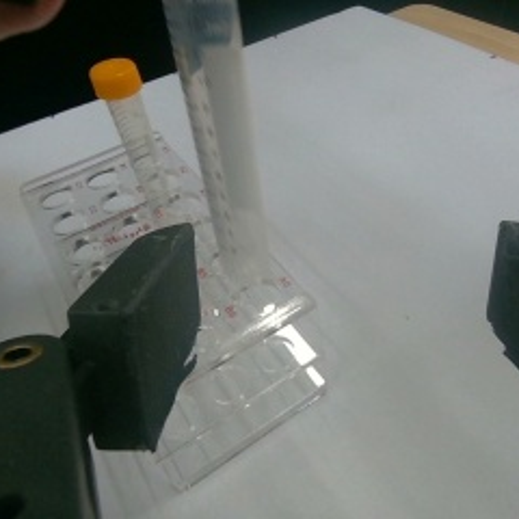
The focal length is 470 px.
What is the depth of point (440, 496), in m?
0.19
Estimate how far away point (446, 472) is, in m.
0.20
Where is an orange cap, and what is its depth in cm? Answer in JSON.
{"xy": [111, 74], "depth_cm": 20.9}
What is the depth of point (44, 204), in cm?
23.3
